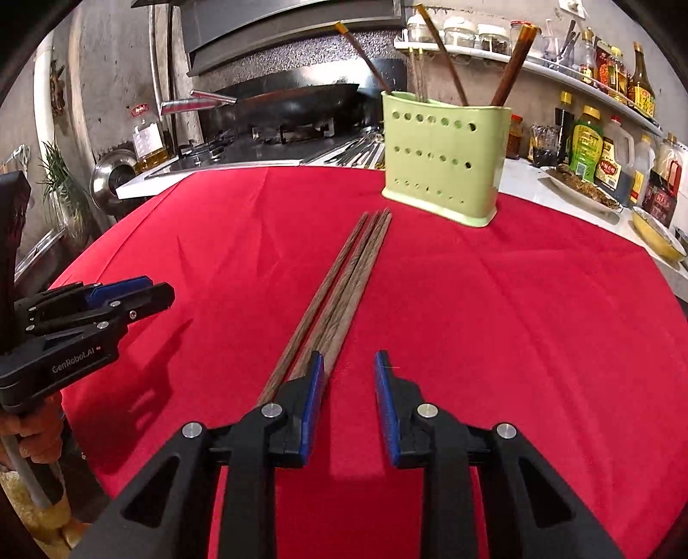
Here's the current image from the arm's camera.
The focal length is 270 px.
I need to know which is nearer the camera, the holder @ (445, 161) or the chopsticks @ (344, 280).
Of the holder @ (445, 161) and the chopsticks @ (344, 280), the camera is closer to the chopsticks.
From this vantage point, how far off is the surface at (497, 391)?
The depth of the surface at (497, 391) is 0.128 meters.
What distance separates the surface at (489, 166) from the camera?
The camera is separated from the surface at (489, 166) by 0.214 meters.
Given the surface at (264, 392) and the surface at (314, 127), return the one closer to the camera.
Of the surface at (314, 127) and the surface at (264, 392), the one nearer the lens is the surface at (264, 392).
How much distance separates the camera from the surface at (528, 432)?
In this image, the depth of the surface at (528, 432) is roughly 0.106 meters.
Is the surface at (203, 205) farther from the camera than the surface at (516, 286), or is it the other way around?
Of the two, the surface at (203, 205) and the surface at (516, 286), the farther is the surface at (203, 205).
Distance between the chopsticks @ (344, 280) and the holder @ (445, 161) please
The distance from the chopsticks @ (344, 280) to the holder @ (445, 161) is 0.168 meters.
